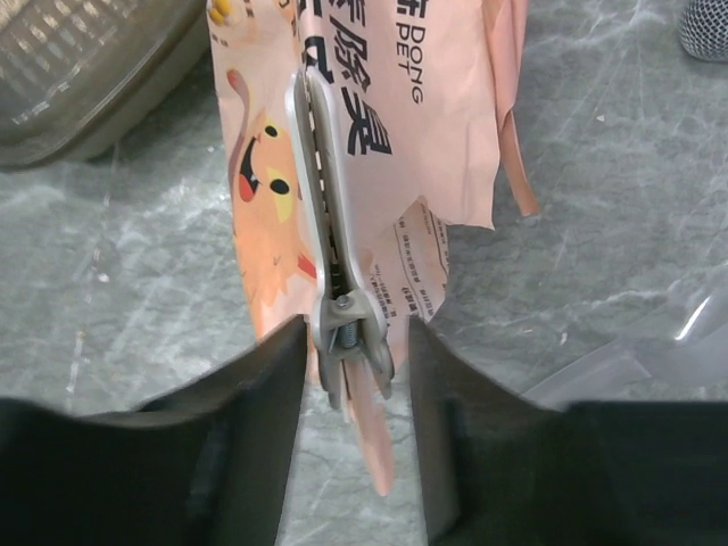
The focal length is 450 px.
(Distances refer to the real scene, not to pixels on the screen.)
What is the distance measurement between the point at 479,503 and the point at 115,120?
0.977 ft

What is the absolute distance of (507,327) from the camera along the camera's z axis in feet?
1.013

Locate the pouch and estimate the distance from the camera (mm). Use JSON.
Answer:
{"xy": [455, 125], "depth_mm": 201}

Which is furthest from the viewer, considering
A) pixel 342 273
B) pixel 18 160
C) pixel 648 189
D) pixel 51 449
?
pixel 648 189

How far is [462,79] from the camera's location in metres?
0.200

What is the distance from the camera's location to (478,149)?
0.207 meters

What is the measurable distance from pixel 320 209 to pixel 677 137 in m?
0.291

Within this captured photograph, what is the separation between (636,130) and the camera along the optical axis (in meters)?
0.305

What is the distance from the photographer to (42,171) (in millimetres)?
325

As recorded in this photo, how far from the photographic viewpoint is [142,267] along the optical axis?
32.1 centimetres

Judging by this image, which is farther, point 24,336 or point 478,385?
point 24,336

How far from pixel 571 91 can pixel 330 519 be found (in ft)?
1.127

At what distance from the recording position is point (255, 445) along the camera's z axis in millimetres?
82

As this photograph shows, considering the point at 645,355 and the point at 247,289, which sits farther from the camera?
the point at 645,355

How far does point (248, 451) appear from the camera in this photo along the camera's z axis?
0.078 meters

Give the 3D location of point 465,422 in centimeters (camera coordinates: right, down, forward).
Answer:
(1.4, 2.2, 6.5)

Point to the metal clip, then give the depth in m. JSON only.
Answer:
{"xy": [330, 205], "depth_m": 0.133}

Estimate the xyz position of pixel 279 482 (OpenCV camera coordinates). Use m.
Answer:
(-0.021, 0.049, 0.102)

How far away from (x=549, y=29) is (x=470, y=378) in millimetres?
305
